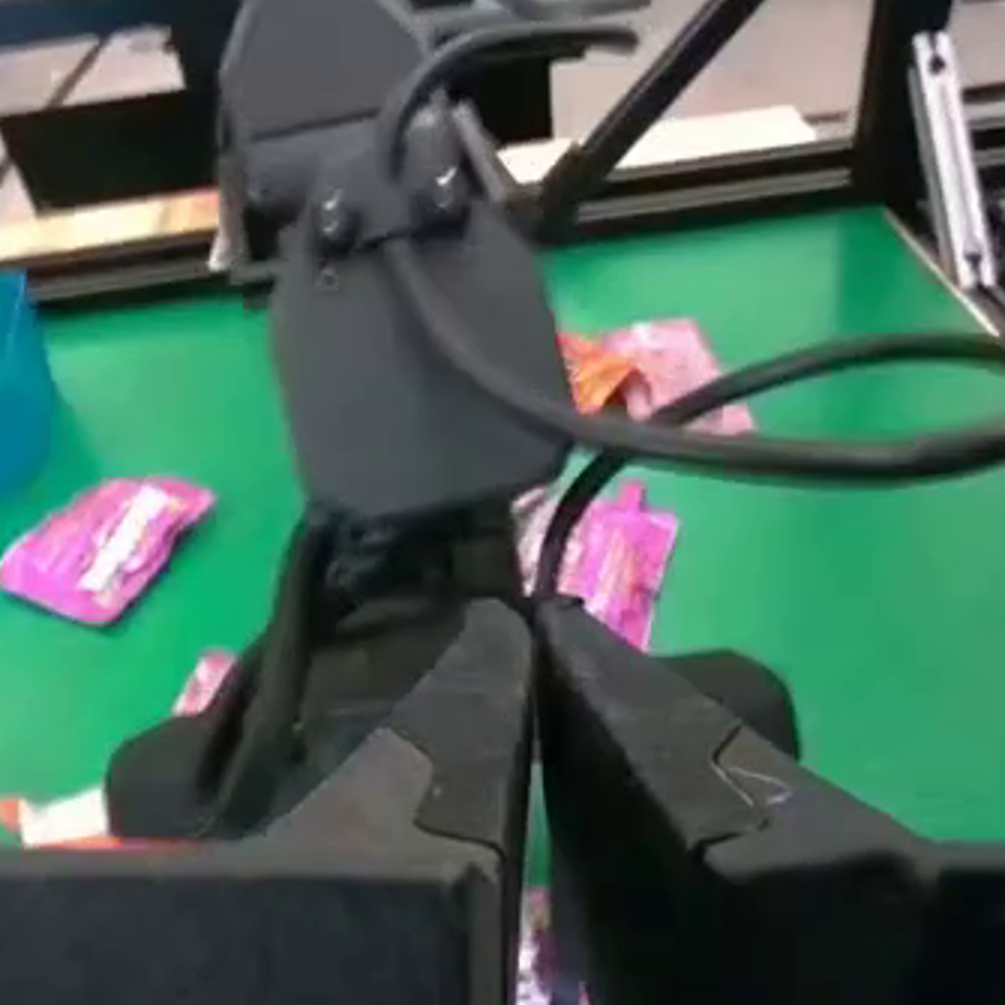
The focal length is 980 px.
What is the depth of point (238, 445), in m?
0.512
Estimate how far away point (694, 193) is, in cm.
64.1
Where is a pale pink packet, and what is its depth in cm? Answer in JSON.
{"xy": [85, 559], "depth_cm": 44.4}
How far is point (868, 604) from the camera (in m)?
0.380
